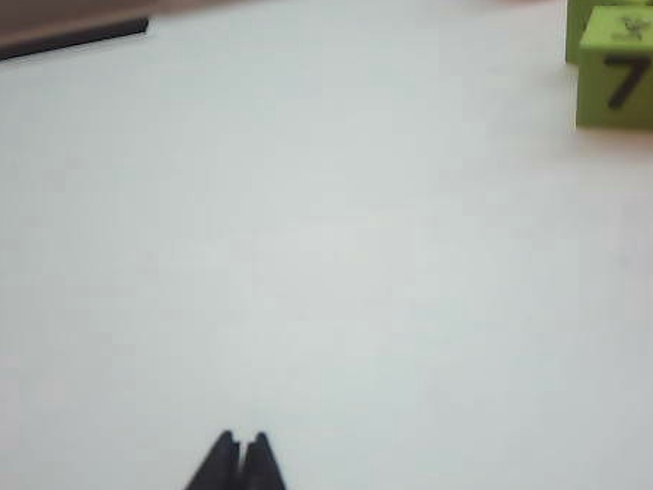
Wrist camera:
depth separation point (467, 372) to point (279, 184) (centimetres) = 12.2
depth separation point (478, 468) to point (652, 188) (centimetres) = 9.5
depth separation point (212, 442) to point (372, 54) (centimetres) = 24.3
measured depth of point (505, 416) (centimetres) = 24.5
distance point (652, 188) to point (212, 442) (centimetres) = 23.6
